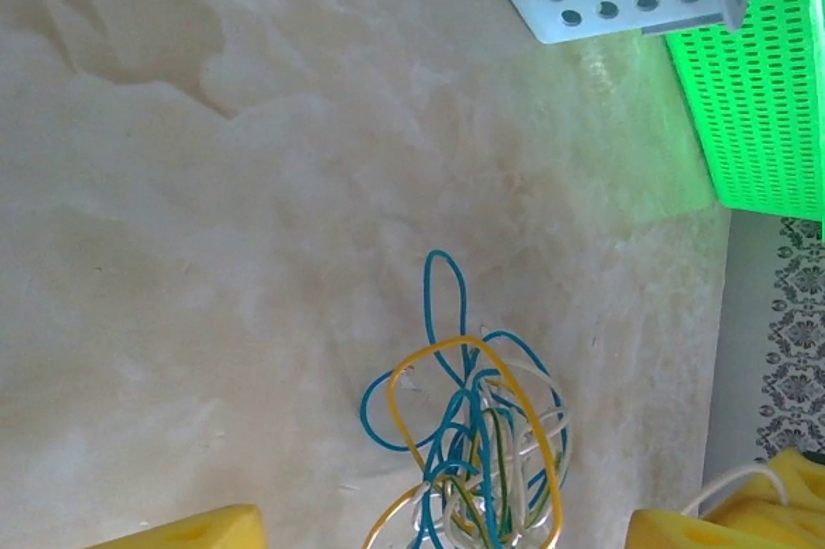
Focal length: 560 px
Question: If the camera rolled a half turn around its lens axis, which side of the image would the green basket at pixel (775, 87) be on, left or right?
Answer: Left

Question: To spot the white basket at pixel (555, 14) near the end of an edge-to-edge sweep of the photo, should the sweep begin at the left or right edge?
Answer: Left

